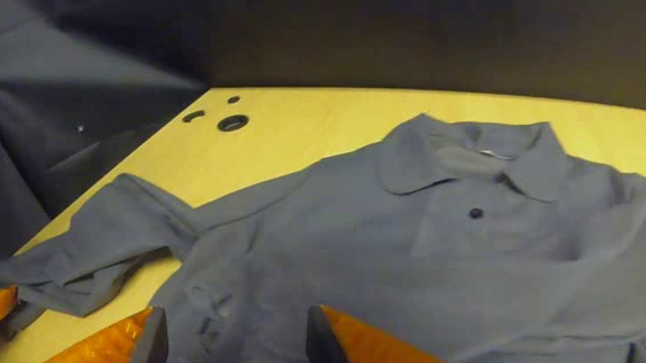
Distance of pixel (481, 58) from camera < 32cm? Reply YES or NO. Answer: NO
